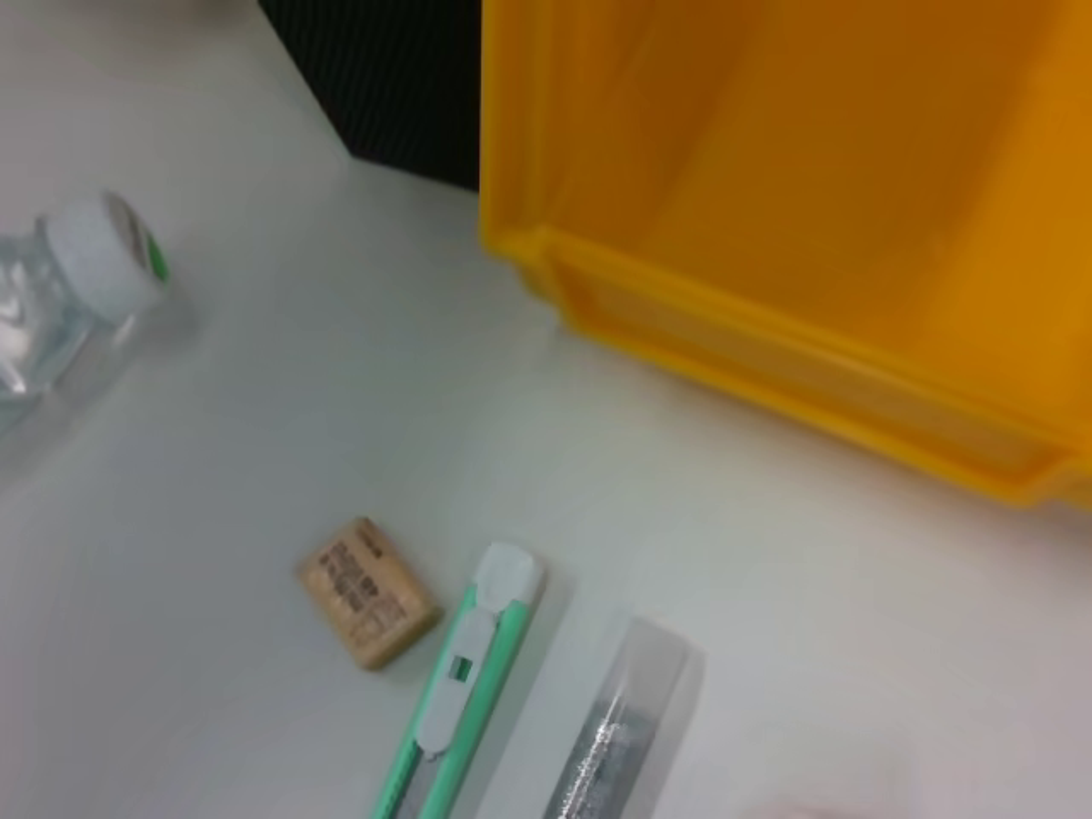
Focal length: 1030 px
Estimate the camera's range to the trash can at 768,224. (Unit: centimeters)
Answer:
Around 27.2 cm.
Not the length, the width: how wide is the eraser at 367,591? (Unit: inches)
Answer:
0.9 in or so.
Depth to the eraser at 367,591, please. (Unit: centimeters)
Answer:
I'd say 24.6 cm.
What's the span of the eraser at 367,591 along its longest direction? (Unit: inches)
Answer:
around 1.3 in
